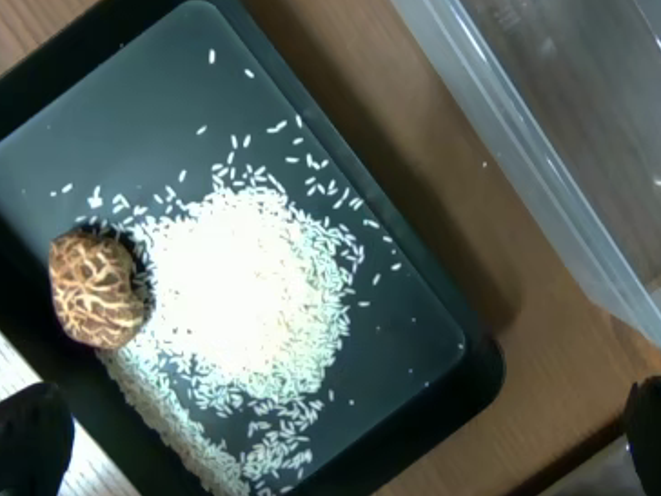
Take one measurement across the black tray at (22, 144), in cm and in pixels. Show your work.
Actual span ≈ 28.5 cm
Edges: (31, 56), (366, 493)
Span in pixels = sqrt((366 - 31)^2 + (493 - 56)^2) = 551 px
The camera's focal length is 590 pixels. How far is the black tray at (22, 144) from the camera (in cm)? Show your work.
Depth = focal length * actual span / span in pixels = 590 * 28.5 / 551 = 30.5 cm
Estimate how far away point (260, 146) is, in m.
0.319
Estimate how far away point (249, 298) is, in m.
0.325
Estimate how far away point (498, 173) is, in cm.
33.2
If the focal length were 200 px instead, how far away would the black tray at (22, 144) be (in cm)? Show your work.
Depth = focal length * actual span / span in pixels = 200 * 28.5 / 551 = 10.3 cm
